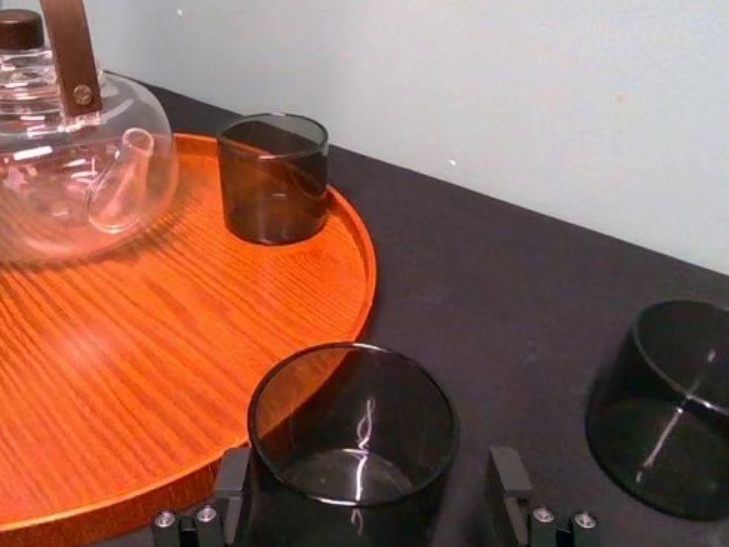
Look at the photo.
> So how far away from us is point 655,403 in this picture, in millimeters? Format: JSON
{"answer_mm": 210}
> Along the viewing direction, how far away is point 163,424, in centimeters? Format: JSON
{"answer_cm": 24.1}
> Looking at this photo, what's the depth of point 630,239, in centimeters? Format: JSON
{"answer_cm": 41.4}
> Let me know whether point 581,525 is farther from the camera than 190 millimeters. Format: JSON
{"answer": false}
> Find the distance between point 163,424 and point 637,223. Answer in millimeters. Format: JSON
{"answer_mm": 333}
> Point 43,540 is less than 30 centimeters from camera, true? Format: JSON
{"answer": true}
